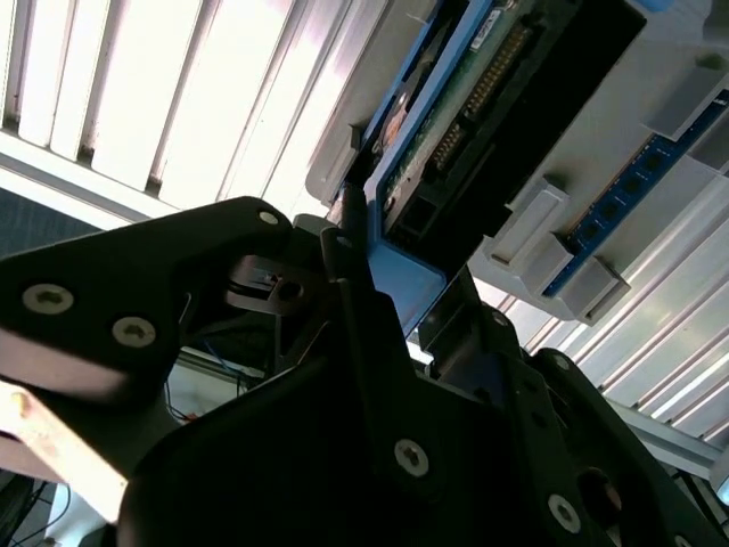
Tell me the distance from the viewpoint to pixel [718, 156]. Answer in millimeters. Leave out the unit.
236
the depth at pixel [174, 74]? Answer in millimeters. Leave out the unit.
235
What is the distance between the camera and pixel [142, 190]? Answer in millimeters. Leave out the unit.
270
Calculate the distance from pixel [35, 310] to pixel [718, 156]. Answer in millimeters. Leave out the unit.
298
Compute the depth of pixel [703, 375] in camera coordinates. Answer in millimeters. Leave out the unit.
346
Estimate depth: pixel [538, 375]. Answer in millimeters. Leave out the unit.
98
